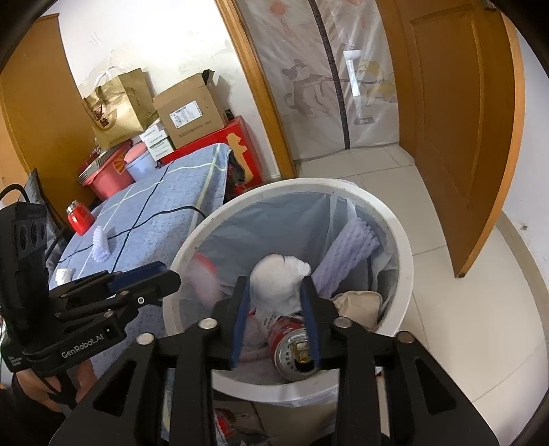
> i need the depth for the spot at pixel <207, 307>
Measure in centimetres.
~23.4 centimetres
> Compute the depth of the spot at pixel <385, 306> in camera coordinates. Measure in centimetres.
~15.1 centimetres
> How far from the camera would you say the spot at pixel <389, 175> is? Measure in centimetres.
~100.7 centimetres
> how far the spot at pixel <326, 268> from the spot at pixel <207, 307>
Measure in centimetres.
~14.6 centimetres
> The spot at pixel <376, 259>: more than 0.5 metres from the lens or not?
nope
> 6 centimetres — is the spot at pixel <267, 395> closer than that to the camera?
nope
